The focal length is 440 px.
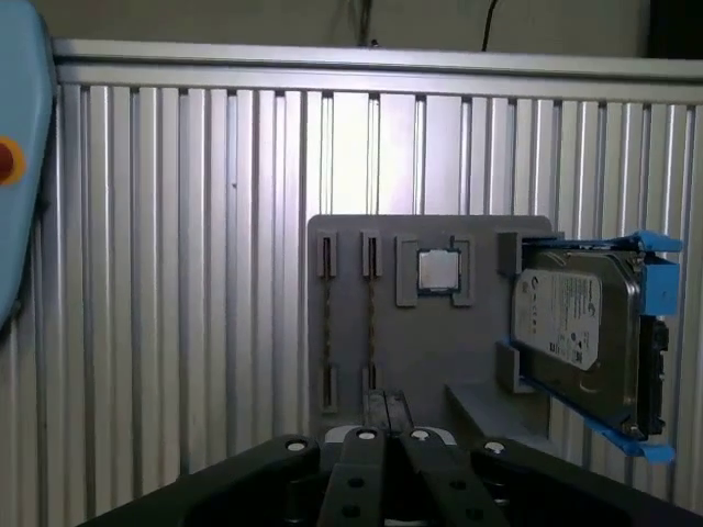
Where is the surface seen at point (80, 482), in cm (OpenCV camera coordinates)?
(-23.4, 18.4, 37.0)

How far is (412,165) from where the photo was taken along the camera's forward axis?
1.204 ft

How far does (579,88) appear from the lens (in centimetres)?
36.9

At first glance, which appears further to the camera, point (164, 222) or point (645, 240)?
point (164, 222)

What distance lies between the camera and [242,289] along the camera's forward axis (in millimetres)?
367

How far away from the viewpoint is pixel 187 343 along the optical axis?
1.205 ft

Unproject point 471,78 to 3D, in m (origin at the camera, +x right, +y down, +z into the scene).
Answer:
(0.101, -0.161, 0.365)

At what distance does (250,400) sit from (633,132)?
15.91 inches

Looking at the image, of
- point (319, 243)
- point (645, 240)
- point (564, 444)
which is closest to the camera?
point (645, 240)

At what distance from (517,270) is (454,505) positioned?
0.28 metres

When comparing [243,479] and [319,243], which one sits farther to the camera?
[319,243]

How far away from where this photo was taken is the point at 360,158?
0.36 meters

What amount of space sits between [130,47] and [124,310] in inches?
8.48

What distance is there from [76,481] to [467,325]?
361 millimetres

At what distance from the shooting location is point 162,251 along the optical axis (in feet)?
1.19

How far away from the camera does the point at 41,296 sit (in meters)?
0.36

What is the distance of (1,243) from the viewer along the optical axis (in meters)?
0.33
